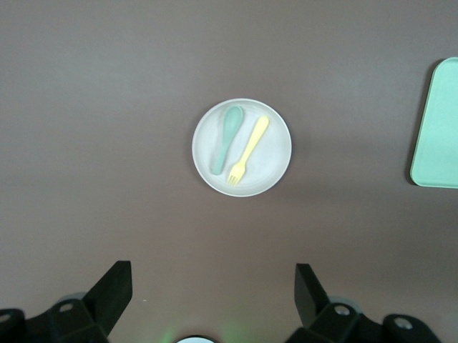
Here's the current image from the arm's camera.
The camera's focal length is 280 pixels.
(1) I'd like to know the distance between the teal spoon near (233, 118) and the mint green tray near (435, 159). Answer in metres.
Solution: The teal spoon near (233, 118) and the mint green tray near (435, 159) are 0.444 meters apart.
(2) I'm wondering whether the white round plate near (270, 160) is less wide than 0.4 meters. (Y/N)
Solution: Y.
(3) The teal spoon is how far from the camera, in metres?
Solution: The depth of the teal spoon is 0.559 meters.
